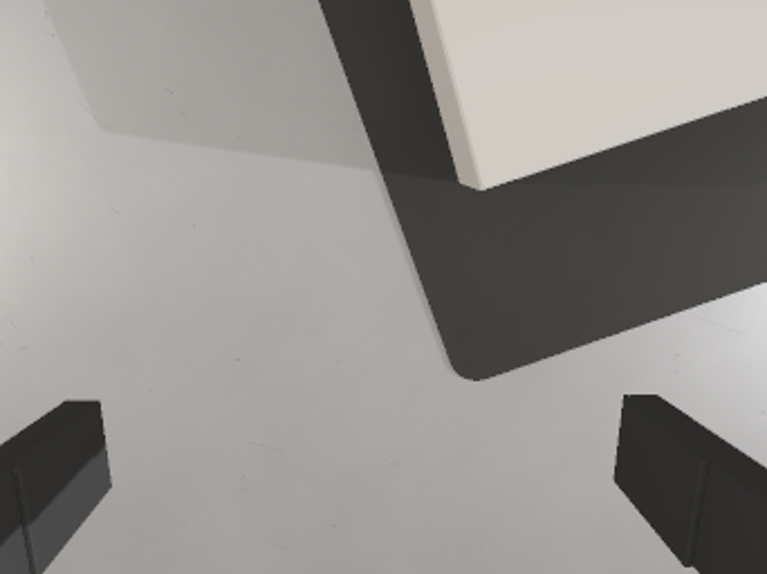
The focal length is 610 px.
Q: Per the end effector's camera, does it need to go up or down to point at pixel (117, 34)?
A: up
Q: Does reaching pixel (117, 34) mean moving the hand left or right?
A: left
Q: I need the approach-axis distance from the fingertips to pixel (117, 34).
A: about 10.5 centimeters
